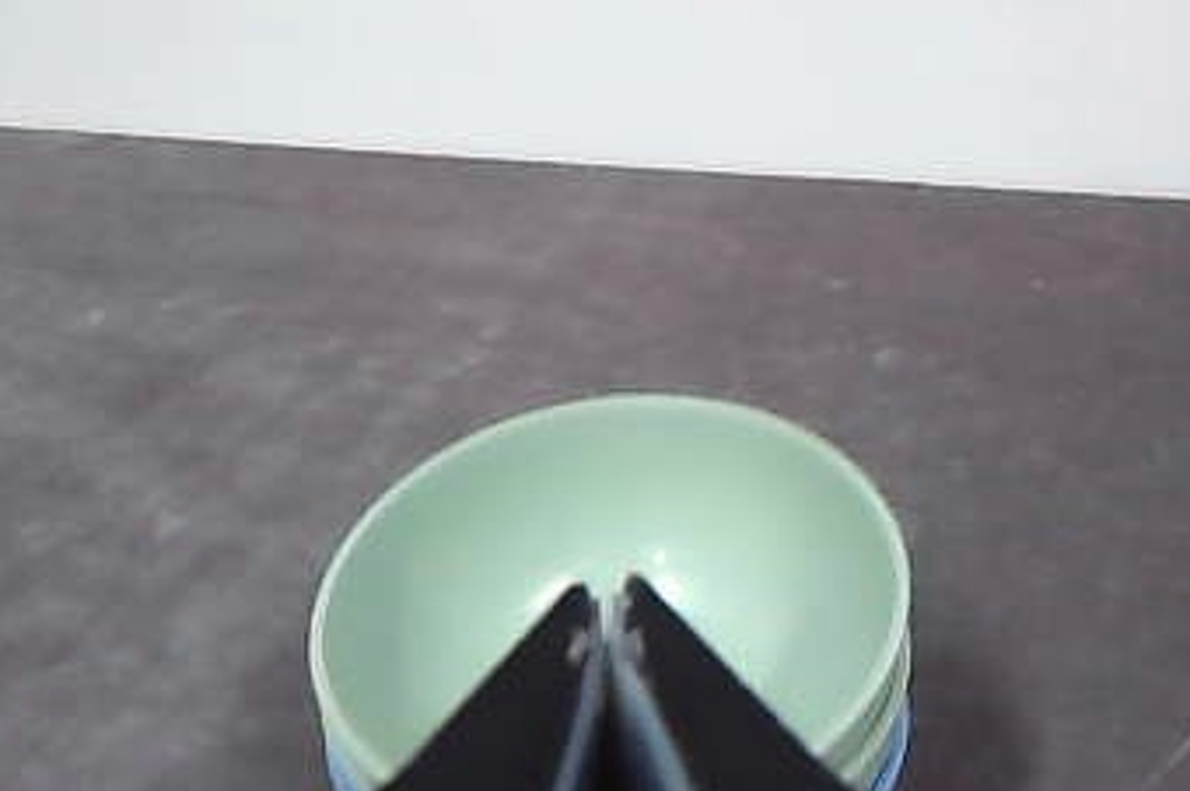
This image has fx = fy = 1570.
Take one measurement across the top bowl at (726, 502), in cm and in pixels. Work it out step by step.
Real size ≈ 13.2 cm
Edge pixels: (317, 604), (903, 565)
Size in the image = √((903 − 317)² + (604 − 565)²) = 587 px
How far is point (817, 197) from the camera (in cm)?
78.5
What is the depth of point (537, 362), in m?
0.64
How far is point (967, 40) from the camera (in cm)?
75.0
